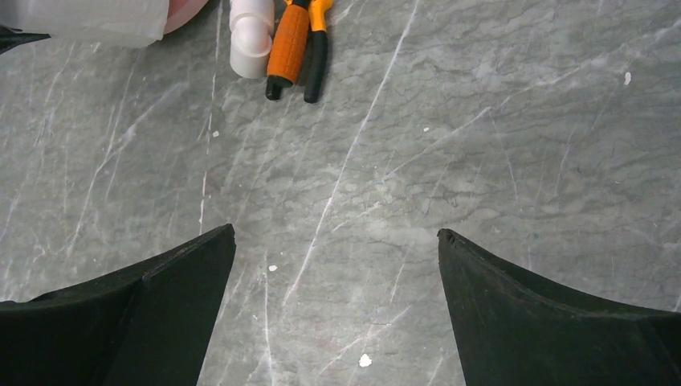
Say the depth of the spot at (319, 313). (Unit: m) around 0.282 m
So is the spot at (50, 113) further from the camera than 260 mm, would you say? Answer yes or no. yes
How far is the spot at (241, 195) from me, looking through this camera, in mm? around 321 mm
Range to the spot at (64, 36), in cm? around 28.5 cm
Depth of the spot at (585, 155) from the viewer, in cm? around 22.5 cm
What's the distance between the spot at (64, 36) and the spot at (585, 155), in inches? around 16.0 in
